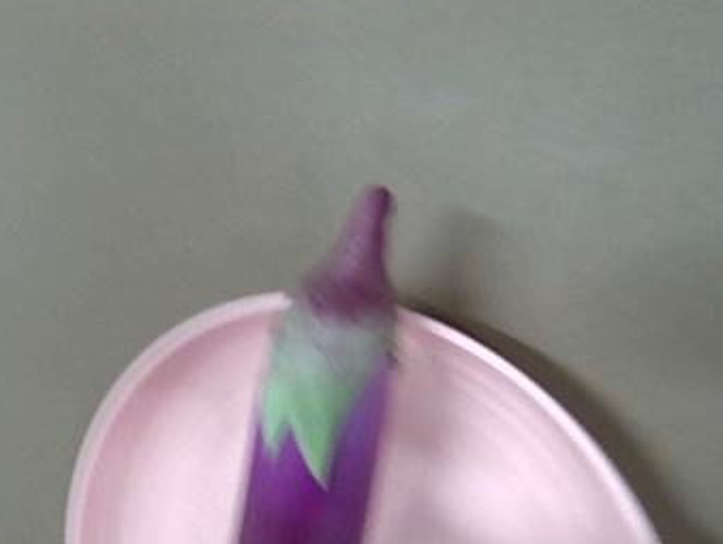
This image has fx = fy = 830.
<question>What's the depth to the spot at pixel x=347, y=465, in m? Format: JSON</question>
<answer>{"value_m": 0.204}</answer>
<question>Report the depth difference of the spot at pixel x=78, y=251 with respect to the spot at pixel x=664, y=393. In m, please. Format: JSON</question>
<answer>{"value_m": 0.080}</answer>
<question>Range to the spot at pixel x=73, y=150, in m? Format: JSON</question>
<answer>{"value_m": 0.304}</answer>
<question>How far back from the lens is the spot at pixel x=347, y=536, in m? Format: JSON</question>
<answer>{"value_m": 0.209}</answer>
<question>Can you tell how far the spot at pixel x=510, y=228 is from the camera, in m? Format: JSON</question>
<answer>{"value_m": 0.240}</answer>
